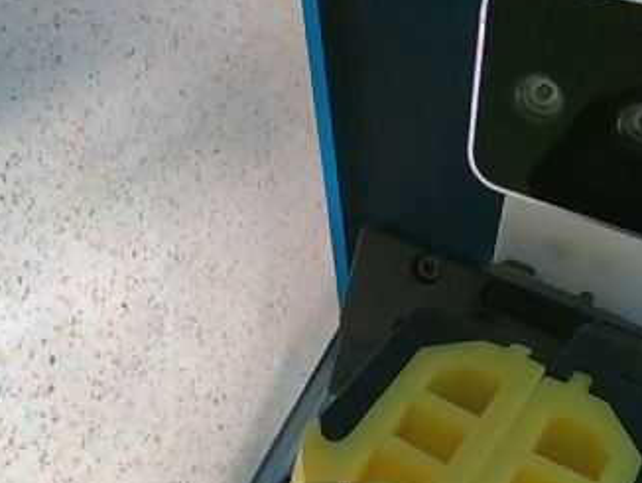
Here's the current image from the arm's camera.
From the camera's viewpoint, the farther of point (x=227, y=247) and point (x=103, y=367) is point (x=227, y=247).
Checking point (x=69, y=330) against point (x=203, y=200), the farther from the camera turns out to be point (x=203, y=200).
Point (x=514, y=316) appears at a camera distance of 15.0 cm.
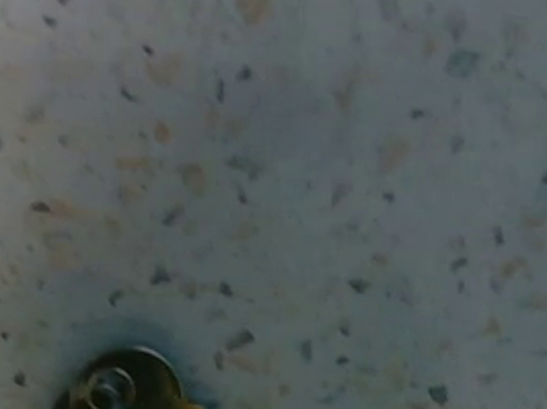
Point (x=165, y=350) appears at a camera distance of 9.9 cm.
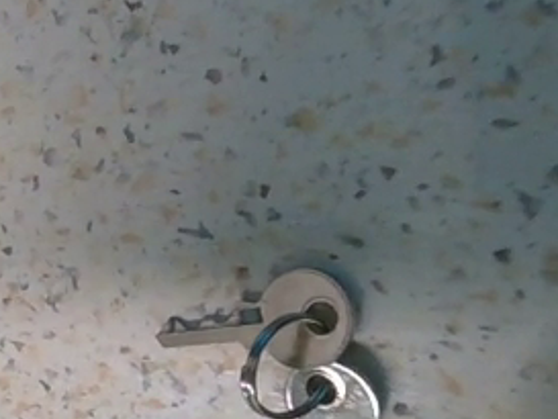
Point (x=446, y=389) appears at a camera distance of 11.2 cm.
